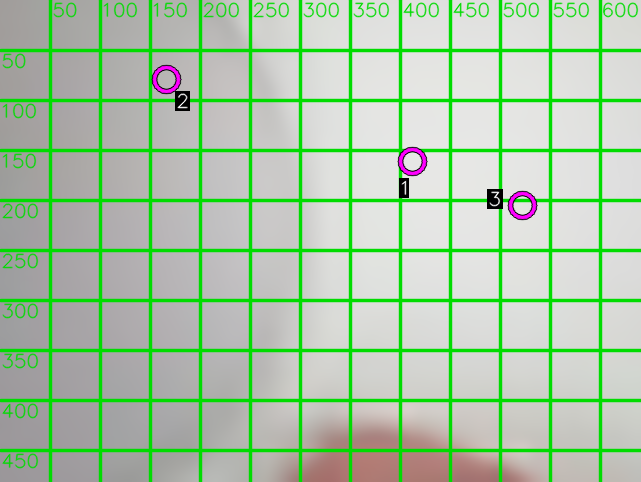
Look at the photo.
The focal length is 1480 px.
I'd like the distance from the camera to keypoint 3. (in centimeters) Roughly 58.3 centimeters.
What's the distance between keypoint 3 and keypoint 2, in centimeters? Roughly 14.6 centimeters.
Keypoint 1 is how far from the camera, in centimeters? Roughly 58.7 centimeters.
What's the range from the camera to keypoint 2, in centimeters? Roughly 55.7 centimeters.
